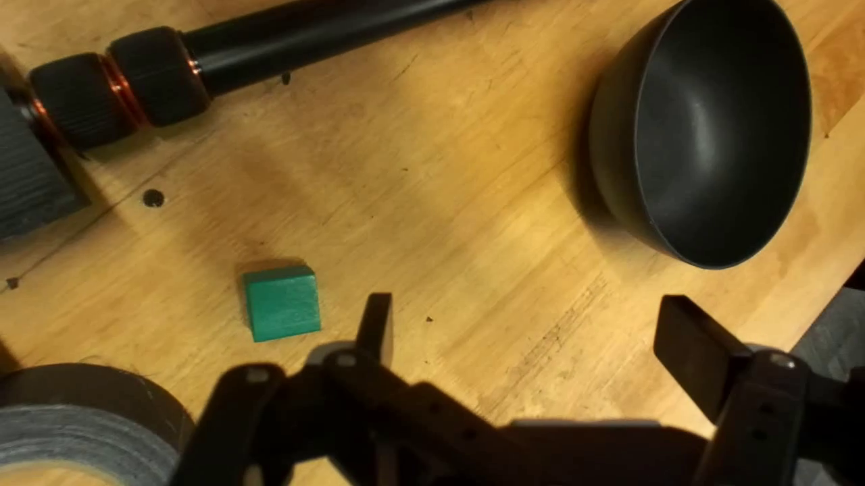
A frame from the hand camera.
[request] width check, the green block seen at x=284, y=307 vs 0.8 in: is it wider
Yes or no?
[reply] yes
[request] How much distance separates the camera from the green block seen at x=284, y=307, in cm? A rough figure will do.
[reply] Maybe 25 cm.
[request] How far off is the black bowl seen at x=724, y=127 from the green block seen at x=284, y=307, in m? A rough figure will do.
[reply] Close to 0.33 m.
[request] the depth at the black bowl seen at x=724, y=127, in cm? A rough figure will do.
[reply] I'd say 36 cm.
